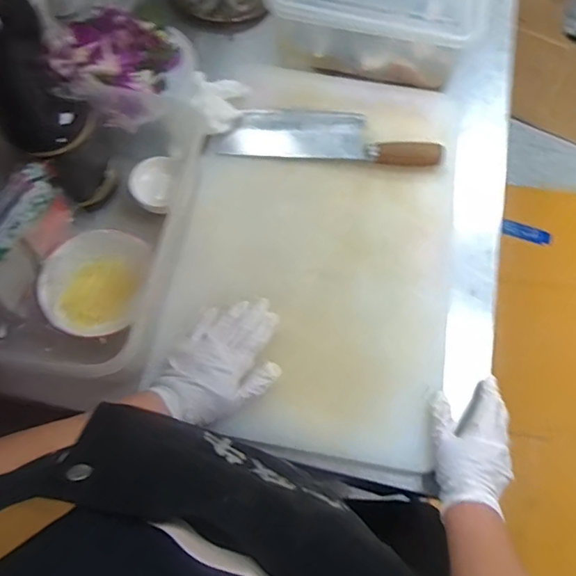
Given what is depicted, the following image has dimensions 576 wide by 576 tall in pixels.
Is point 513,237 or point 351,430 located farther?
point 513,237

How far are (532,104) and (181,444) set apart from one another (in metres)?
1.764

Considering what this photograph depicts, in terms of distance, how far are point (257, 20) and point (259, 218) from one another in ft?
1.232

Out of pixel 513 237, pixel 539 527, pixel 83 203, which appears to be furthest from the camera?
pixel 513 237

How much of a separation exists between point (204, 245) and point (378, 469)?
33.3cm

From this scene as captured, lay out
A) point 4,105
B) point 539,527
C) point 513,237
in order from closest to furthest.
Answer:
point 4,105 < point 539,527 < point 513,237

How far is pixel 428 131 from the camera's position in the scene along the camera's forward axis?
2.462ft

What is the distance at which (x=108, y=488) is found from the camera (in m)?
0.278

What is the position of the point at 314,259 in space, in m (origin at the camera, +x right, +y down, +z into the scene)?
(0.033, -0.036, 0.661)

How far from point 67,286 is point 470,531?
500mm

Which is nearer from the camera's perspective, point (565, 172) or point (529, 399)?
point (529, 399)

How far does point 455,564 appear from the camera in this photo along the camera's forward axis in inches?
18.53

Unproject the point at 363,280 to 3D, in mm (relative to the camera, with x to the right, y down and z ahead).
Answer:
(95, -9, 662)

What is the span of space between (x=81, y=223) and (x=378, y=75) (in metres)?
0.478

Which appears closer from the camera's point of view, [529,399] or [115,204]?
[115,204]

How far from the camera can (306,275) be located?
0.653 m

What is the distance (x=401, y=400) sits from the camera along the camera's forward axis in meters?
0.612

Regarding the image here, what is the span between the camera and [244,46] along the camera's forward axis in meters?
0.799

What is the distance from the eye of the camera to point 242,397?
1.885 feet

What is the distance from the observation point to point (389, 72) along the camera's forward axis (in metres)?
0.790

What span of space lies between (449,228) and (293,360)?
27.3 cm

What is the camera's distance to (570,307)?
1.435 metres

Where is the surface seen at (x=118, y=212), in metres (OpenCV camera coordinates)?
(-0.222, -0.099, 0.693)
